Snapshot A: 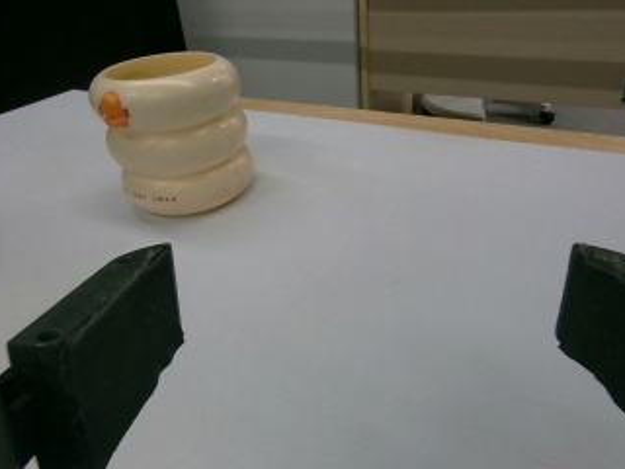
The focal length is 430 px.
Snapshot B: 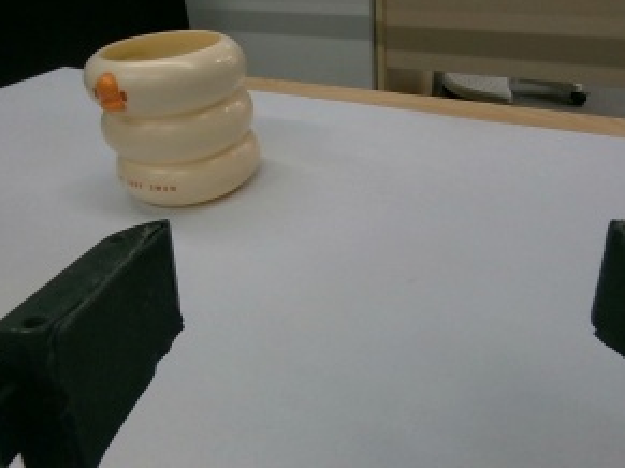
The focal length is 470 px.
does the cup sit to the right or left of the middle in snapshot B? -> left
